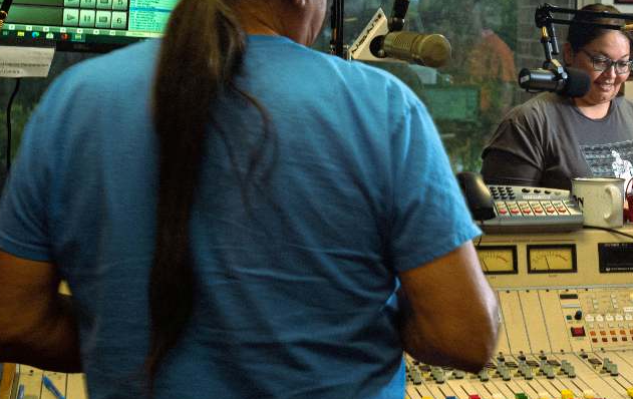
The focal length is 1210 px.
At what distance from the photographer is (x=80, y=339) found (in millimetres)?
1220

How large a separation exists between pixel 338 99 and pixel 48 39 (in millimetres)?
1247

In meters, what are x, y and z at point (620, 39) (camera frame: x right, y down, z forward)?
(0.89, -0.47, 3.50)

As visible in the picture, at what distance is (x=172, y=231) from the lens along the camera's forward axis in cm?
109

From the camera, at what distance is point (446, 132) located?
16.8ft

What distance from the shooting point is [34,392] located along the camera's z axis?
5.97 ft

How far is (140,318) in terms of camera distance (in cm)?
112

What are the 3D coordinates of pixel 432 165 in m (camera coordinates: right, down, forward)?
(0.11, -0.03, 1.13)

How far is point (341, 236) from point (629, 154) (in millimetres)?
2572

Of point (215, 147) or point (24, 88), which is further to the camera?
point (24, 88)

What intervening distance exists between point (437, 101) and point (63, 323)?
12.9ft

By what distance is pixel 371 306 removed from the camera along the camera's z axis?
3.77 ft

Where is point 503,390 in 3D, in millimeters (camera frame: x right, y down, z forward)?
(285, 292, 1844)

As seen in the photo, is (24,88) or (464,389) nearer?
(464,389)

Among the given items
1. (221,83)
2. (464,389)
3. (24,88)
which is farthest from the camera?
(24,88)

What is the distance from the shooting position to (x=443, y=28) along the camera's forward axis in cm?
511

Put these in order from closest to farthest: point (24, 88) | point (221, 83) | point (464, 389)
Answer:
1. point (221, 83)
2. point (464, 389)
3. point (24, 88)

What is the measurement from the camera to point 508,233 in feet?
6.86

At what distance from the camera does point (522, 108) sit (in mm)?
3517

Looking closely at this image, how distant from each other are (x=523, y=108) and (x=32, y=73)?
5.50ft

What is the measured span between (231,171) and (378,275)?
0.17 meters

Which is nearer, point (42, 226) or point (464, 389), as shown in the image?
point (42, 226)

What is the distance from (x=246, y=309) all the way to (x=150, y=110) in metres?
0.20
